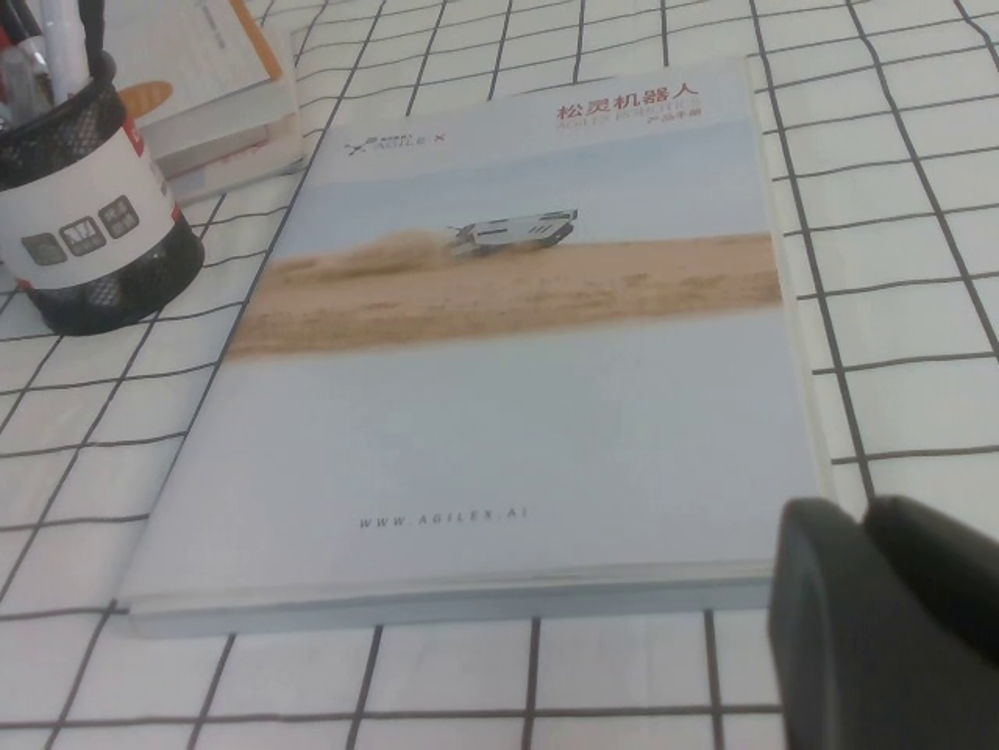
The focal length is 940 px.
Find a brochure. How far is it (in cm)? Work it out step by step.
Position in the image: (515, 361)
Opposite edges: (228, 357), (791, 331)
Size in the image = √((791 − 228)² + (357 − 331)²) = 564 px
Real size ≈ 22.0 cm
Depth = focal length × real size / size in the image = 940 × 22.0 / 564 = 36.7 cm
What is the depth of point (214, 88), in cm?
49.7
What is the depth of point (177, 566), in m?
0.31
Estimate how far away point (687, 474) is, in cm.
28.1
